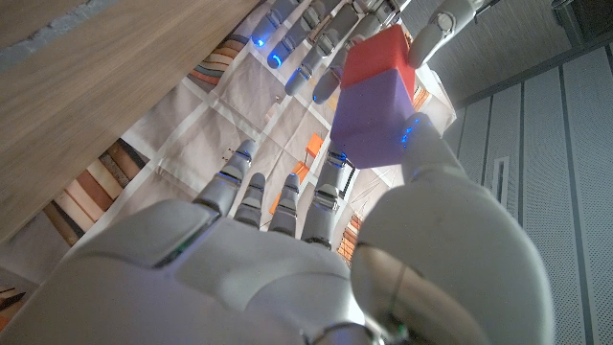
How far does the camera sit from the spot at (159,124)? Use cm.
46.1 centimetres
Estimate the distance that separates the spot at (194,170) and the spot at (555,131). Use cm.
184.9 centimetres
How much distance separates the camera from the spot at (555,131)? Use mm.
1237 millimetres
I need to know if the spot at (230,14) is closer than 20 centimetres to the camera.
No
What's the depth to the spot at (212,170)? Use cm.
49.5 centimetres
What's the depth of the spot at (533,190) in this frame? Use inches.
45.8 inches
